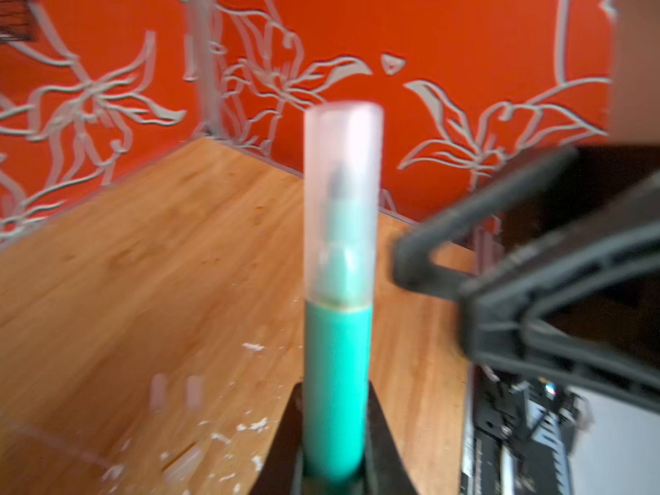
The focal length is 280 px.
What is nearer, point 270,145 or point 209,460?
point 209,460

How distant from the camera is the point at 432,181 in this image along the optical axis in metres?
0.628

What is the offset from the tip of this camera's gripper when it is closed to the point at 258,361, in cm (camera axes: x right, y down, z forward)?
(-9.5, 9.7, 28.4)

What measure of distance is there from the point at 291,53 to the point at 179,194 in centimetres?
36.2

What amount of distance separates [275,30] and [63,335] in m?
0.612

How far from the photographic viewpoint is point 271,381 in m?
0.367

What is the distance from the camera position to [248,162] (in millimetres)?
666

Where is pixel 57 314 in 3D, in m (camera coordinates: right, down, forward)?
(-0.369, 0.085, 0.373)

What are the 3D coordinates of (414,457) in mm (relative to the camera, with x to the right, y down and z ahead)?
(101, 234, 342)

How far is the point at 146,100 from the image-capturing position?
22.57 inches

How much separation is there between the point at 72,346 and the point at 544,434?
2.057ft

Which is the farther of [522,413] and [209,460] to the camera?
[522,413]

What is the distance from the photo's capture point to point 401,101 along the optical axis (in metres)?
0.552

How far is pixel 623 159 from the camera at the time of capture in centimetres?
8.9

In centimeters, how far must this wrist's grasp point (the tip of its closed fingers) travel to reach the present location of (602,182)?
11.8

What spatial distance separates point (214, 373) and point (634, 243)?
1.312 feet

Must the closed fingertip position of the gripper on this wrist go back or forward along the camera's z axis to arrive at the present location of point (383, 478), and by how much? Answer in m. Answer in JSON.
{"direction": "back", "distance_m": 0.032}

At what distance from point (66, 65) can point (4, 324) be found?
376 mm

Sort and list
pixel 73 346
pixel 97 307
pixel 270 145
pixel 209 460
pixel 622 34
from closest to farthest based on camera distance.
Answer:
1. pixel 622 34
2. pixel 209 460
3. pixel 73 346
4. pixel 97 307
5. pixel 270 145

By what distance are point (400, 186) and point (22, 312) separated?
68.8 cm

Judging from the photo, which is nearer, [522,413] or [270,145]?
[522,413]

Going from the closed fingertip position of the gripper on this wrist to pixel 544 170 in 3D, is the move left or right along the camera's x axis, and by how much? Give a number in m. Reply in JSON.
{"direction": "right", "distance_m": 0.079}

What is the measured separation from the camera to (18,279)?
394mm

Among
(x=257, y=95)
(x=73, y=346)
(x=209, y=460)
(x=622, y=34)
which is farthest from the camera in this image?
(x=257, y=95)

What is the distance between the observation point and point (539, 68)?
0.445 m

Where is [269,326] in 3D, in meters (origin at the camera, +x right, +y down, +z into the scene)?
(-0.090, 0.109, 0.414)

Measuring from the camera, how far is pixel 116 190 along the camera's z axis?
21.07 inches
